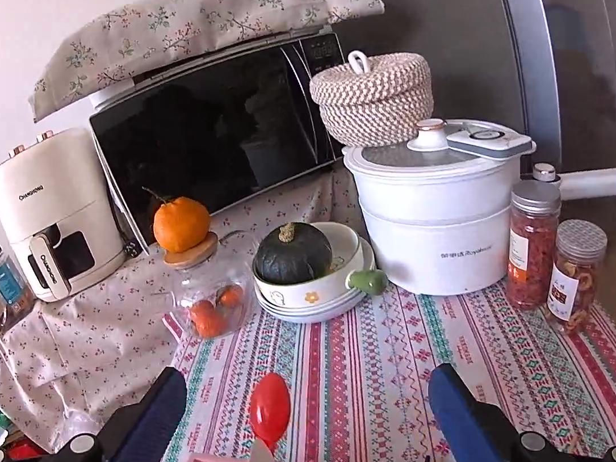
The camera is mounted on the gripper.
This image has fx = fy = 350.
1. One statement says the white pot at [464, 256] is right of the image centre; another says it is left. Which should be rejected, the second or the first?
The second
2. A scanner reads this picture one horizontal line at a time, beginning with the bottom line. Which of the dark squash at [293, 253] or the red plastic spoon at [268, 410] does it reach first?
The red plastic spoon
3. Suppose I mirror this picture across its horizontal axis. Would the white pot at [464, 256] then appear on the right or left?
Right
